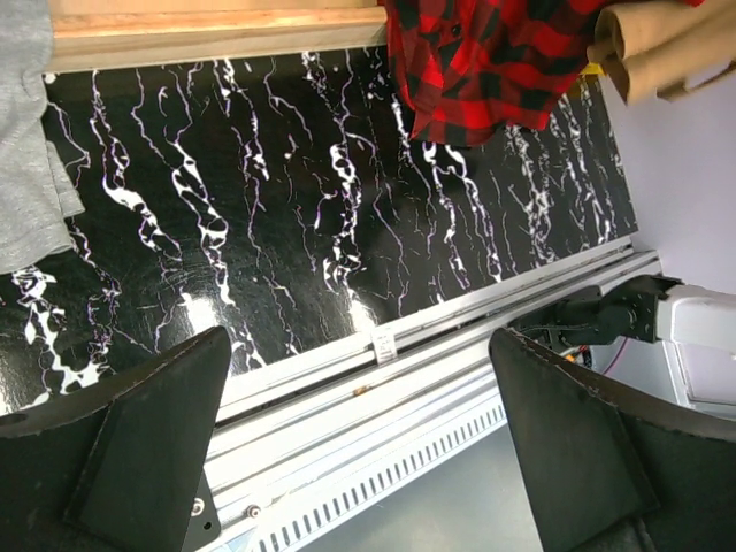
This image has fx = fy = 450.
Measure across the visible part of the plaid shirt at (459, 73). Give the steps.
Real span ≈ 21.0 cm
Endpoints: (392, 73), (579, 73)
Apparent span = 579 − 392 = 187 px
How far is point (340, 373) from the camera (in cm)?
46.6
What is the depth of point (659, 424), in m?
0.072
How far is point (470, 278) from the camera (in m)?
0.568
